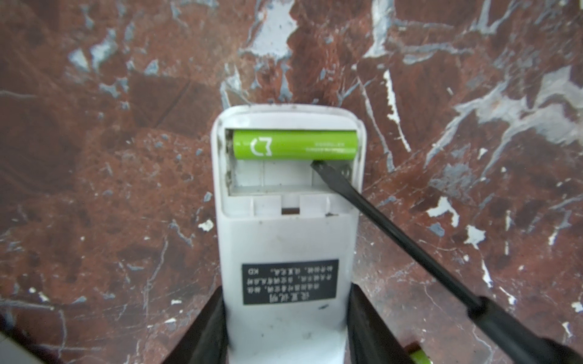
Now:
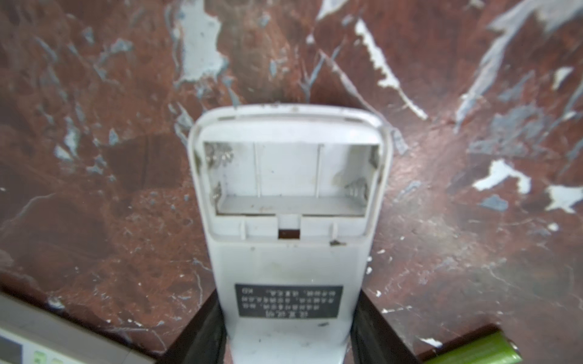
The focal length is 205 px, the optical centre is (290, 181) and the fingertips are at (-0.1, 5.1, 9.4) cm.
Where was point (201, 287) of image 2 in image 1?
[163, 258]
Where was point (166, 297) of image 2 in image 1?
[111, 263]
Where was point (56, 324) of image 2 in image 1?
out of view
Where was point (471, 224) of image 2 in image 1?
[420, 243]
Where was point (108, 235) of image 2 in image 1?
[77, 165]
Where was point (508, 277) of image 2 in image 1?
[434, 296]
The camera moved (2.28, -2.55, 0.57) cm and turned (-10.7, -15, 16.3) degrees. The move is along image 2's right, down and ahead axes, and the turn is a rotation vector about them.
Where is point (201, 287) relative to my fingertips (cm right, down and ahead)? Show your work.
Match in image 1: (163, 258)
Lens distortion: small
With the camera's turn undone = (163, 258) rotated by (10.7, 15, -16.3) degrees = (249, 232)
Disparity in y = 232 - 287 = -55 px
Pixels from centre = 232 - 181 = 51 px
Depth = (focal length * move down - pixels from centre * move ahead) / disparity = (205 * (-2.55) - 51 * 0.57) / (-55) = (-522.75 - 29.07) / (-55) = -551.82 / (-55) = 10.0 cm
Right of the camera: about -4.4 cm
Down from the camera: about 4.9 cm
Offset = (right, down, depth) - fingertips = (-4.4, 4.9, 10.0) - (-0.1, 5.1, 9.4) = (-4.3, -0.2, 0.6) cm
Would the fingertips close on that exact spot? maybe
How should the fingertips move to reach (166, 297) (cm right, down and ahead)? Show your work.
Match in image 1: (111, 263)
Lens distortion: small
With the camera's turn undone = (111, 263) rotated by (10.7, 15, -16.3) degrees = (214, 243)
Disparity in y = 243 - 297 = -54 px
Pixels from centre = 243 - 181 = 62 px
Depth = (focal length * move down - pixels from centre * move ahead) / disparity = (205 * (-2.55) - 62 * 0.57) / (-54) = (-522.75 - 35.34) / (-54) = -558.09 / (-54) = 10.3 cm
Right of the camera: about -6.2 cm
Down from the camera: about 5.5 cm
Offset = (right, down, depth) - fingertips = (-6.2, 5.5, 10.3) - (-0.1, 5.1, 9.4) = (-6.1, 0.4, 0.9) cm
Would the fingertips close on that exact spot? no
